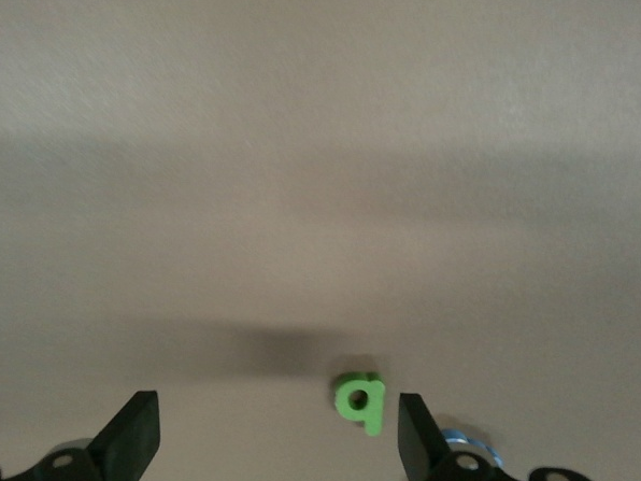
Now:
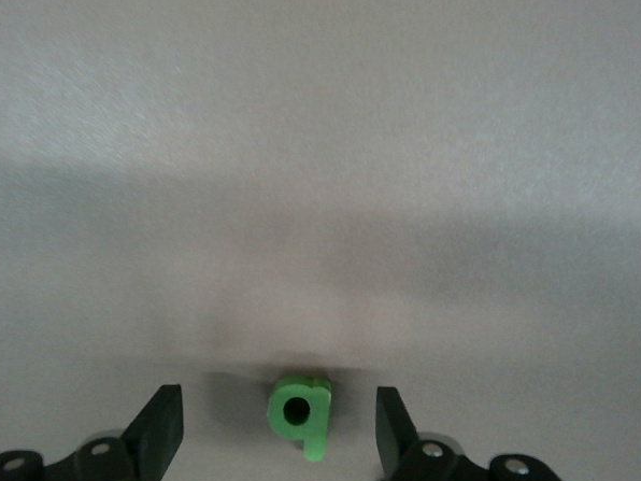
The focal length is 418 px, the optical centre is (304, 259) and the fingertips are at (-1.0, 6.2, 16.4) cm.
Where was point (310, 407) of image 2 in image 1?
[368, 396]
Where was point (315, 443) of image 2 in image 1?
[374, 422]
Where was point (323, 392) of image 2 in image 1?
[378, 384]
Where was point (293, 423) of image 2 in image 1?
[355, 409]
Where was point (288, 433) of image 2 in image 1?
[352, 415]
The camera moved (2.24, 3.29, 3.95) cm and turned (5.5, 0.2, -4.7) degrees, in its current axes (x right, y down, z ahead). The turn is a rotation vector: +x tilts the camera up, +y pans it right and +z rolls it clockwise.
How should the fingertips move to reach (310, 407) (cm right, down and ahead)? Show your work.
Same point in image 1: (368, 396)
Lens distortion: small
With the camera's turn undone = (368, 396) rotated by (-5.5, -0.2, 4.7) degrees = (355, 447)
Disparity in x = 355 - 310 = 45 px
Pixels from centre = 355 - 304 = 51 px
Depth = (focal length * move right - pixels from centre * move ahead) / disparity = (418 * 2.24 - 51 * 3.95) / 45 = (936.32 - 201.45) / 45 = 734.87 / 45 = 16.3 cm
Right of the camera = (x - centre x) * depth / focal length = (310 - 304) * 16.3 / 418 = 0.2 cm
Down from the camera = (y - centre y) * depth / focal length = (407 - 259) * 16.3 / 418 = 5.8 cm
From the fingertips = (right, down, depth) - fingertips = (0.2, 5.8, 16.3) - (-1.0, 6.2, 16.4) = (1.2, -0.4, -0.1) cm
Between the fingers? yes
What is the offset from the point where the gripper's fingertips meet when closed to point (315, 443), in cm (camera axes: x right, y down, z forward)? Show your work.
Same point in image 1: (374, 422)
Lens distortion: small
With the camera's turn undone = (374, 422) rotated by (-5.5, -0.2, 4.7) degrees = (360, 476)
Disparity in x = 360 - 315 = 45 px
Pixels from centre = 360 - 304 = 56 px
Depth = (focal length * move right - pixels from centre * move ahead) / disparity = (418 * 2.24 - 56 * 3.95) / 45 = (936.32 - 221.2) / 45 = 715.12 / 45 = 15.9 cm
Right of the camera = (x - centre x) * depth / focal length = (315 - 304) * 15.9 / 418 = 0.4 cm
Down from the camera = (y - centre y) * depth / focal length = (443 - 259) * 15.9 / 418 = 7.0 cm
From the fingertips = (right, down, depth) - fingertips = (0.4, 7.0, 15.9) - (-1.0, 6.2, 16.4) = (1.4, 0.8, -0.5) cm
Between the fingers? yes
